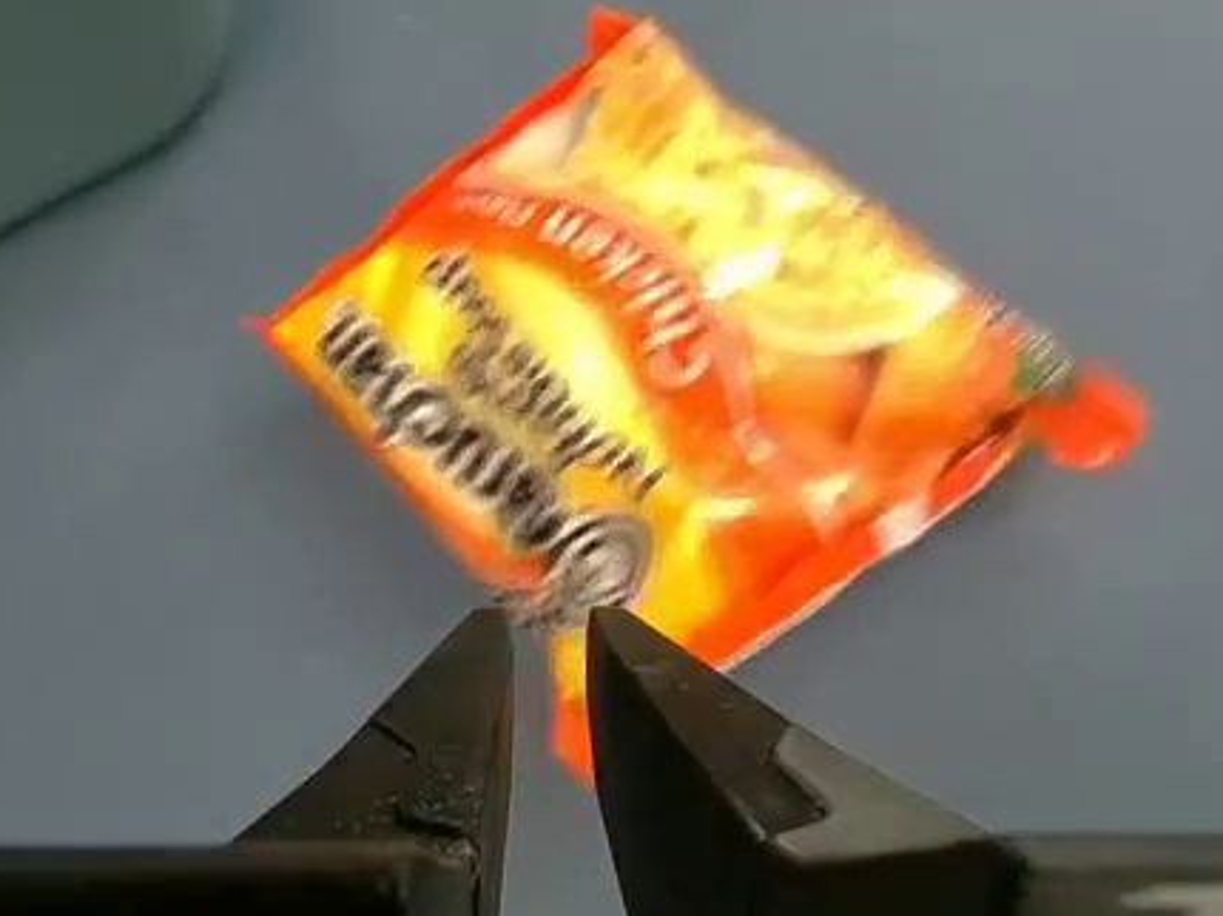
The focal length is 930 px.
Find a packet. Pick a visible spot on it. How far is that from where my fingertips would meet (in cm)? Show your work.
Where the fingertips would meet: at (567, 655), depth ≈ 10.9 cm
Packet: at (664, 365), depth ≈ 16.3 cm
Forward = object depth - fingertip depth = 16.3 - 10.9 = 5.4 cm
Right of the fingertips ≈ 2.2 cm
Down from the fingertips ≈ -4.2 cm
Total distance = sqrt(forward^2 + right^2 + down^2) = sqrt(5.4^2 + 2.2^2 + (-4.2)^2) = 7.2 cm
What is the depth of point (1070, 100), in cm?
19.5
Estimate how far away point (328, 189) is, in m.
0.248
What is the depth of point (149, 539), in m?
0.227
